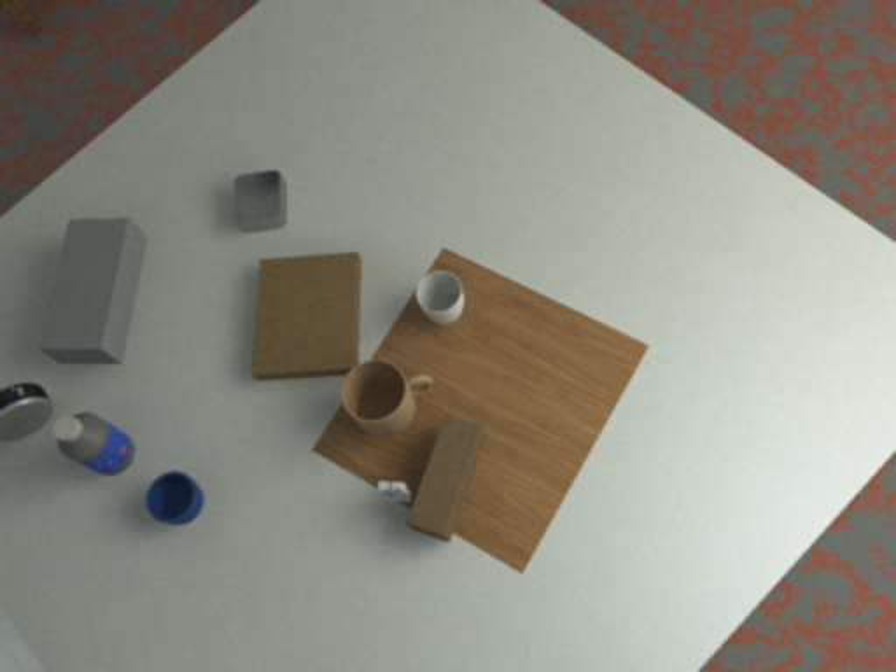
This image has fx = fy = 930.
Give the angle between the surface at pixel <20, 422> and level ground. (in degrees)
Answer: Approximately 90°.
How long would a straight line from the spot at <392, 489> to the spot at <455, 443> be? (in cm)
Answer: Approximately 9.5 centimeters.
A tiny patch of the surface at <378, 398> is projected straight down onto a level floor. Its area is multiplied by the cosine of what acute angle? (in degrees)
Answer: Approximately 0°.
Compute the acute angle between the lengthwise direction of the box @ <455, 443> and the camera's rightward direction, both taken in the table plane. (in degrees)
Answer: Approximately 70°.
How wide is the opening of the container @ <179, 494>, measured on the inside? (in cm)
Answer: Approximately 5.7 centimeters.
